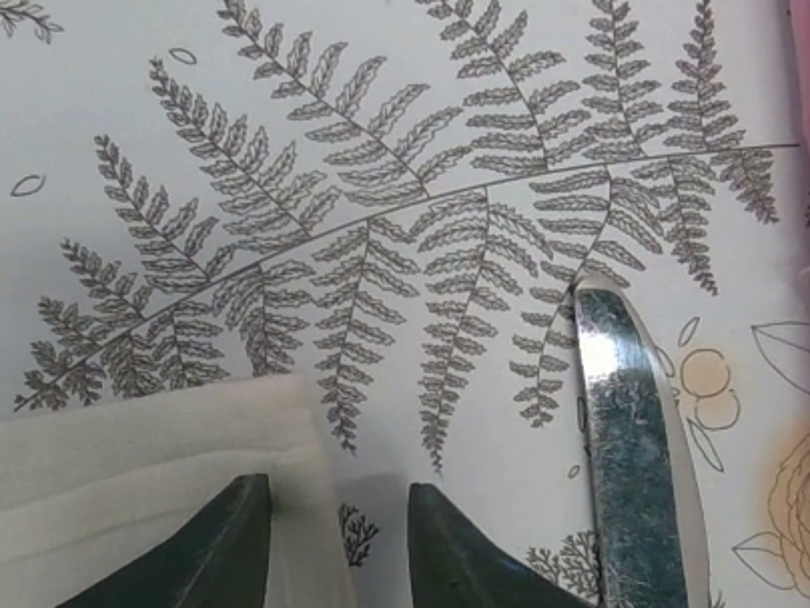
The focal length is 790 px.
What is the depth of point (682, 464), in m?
0.160
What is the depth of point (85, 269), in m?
0.151
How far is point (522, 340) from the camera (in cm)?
15.8
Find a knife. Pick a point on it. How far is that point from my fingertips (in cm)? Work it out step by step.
Where the fingertips would meet: at (335, 500), depth ≈ 14.9 cm
Knife: at (650, 526), depth ≈ 16.0 cm
Ahead = object depth - fingertip depth = 16.0 - 14.9 = 1.1 cm
Right of the fingertips ≈ 6.4 cm
Down from the fingertips ≈ 0.7 cm
Straight-line distance = √(ahead² + right² + down²) = √(1.1² + 6.4² + 0.7²) = 6.5 cm
